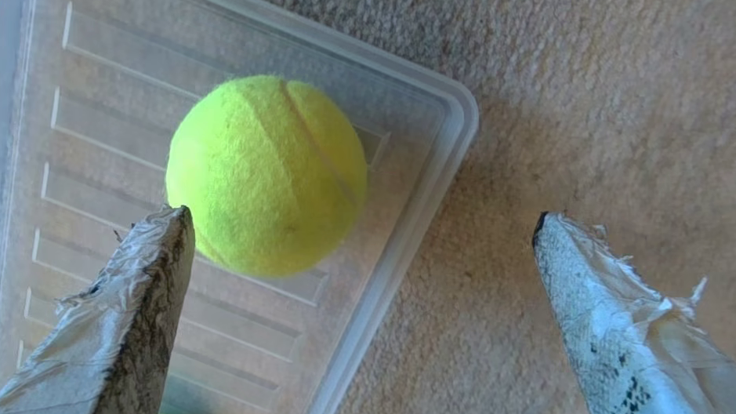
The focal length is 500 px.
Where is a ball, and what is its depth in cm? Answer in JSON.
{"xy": [266, 175], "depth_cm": 14.3}
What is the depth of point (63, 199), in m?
0.22
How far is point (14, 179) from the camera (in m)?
0.22
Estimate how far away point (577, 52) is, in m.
0.18
